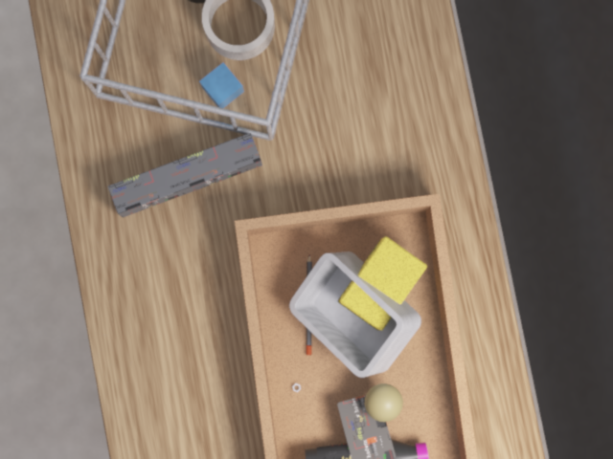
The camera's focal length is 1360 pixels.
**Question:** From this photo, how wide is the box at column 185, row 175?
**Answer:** 4 cm

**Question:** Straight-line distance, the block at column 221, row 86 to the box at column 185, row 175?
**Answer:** 13 cm

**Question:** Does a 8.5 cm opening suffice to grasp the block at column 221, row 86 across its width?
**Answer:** yes

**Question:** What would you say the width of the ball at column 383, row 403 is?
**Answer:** 5 cm

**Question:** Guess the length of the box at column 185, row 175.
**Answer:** 19 cm

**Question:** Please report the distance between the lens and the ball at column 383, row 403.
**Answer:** 166 cm

